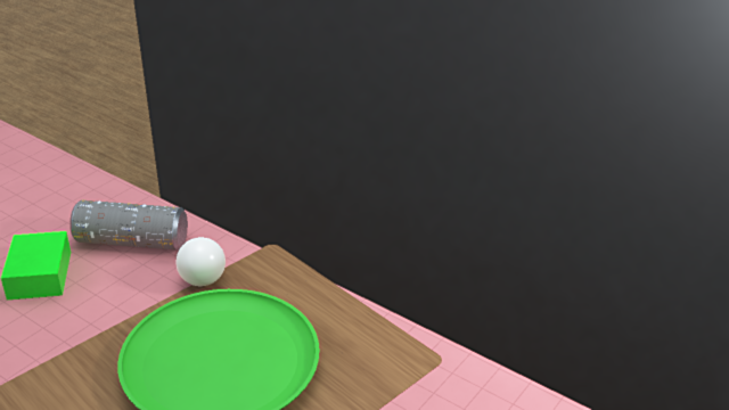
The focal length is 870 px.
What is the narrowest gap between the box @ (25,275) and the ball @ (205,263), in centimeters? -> 13
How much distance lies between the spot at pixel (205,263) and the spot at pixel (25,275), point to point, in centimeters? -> 20
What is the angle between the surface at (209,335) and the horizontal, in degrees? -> 0
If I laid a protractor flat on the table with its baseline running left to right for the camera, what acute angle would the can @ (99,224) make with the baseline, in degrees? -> 6
